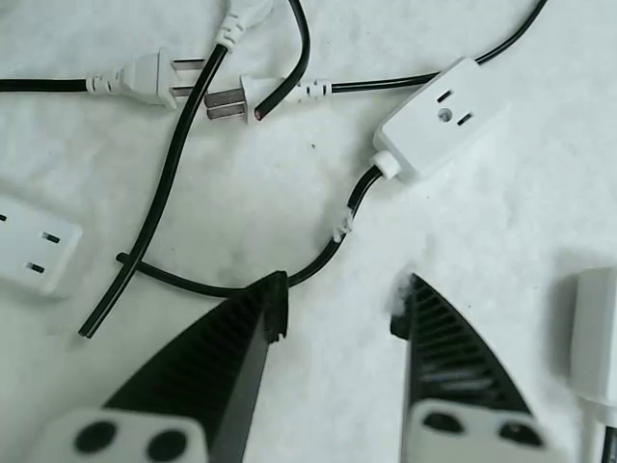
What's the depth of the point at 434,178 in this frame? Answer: roughly 187 mm
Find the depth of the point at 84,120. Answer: roughly 192 mm
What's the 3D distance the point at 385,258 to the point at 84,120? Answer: roughly 144 mm
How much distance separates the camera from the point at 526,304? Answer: roughly 177 mm
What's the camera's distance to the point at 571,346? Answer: roughly 173 mm
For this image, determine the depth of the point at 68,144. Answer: roughly 190 mm
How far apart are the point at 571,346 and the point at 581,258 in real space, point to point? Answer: roughly 37 mm
